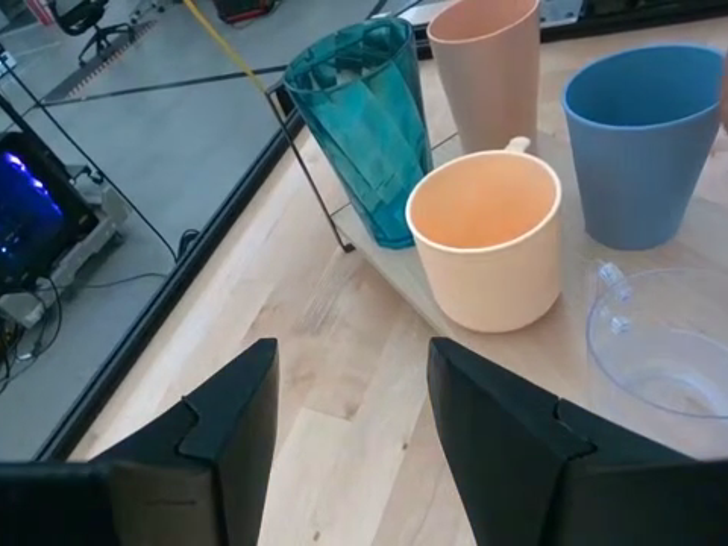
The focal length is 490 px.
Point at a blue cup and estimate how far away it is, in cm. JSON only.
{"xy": [642, 97], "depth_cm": 30.1}
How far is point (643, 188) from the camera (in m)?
0.276
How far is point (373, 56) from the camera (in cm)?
34.5
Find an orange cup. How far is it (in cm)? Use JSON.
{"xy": [483, 205], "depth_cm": 31.9}
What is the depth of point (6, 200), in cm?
205.0
